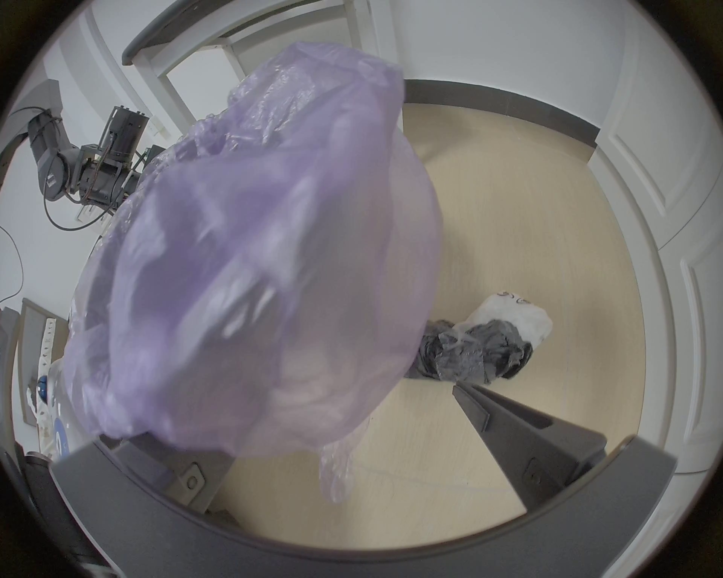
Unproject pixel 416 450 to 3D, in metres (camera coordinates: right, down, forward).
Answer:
(0.068, 0.197, 0.193)

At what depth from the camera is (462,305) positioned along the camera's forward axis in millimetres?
252

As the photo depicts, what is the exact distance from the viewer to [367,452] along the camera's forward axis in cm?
20.1

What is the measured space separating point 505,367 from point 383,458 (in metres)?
0.181

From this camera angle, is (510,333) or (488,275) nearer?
(510,333)

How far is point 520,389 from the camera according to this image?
193mm

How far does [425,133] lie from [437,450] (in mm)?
679

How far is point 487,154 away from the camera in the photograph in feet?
1.209

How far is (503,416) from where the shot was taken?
0.053 meters

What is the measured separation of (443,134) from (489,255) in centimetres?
40.2

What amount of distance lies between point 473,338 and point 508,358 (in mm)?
36

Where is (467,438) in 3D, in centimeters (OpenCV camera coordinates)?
(13.2, 18.4, 18.6)

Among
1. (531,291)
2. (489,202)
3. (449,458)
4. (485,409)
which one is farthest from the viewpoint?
(489,202)

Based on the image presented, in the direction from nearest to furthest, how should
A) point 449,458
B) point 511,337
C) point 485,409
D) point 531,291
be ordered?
point 485,409, point 511,337, point 449,458, point 531,291

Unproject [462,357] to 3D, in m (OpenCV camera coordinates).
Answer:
(0.091, 0.061, 0.158)

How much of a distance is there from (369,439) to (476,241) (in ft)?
1.083

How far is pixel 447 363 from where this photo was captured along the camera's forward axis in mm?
167

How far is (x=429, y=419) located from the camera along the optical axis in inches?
8.09

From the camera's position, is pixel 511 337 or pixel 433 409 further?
pixel 433 409

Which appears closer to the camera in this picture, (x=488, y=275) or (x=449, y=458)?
(x=449, y=458)

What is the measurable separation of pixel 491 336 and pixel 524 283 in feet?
0.558

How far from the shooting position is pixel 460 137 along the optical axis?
408mm

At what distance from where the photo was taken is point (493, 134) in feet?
1.326
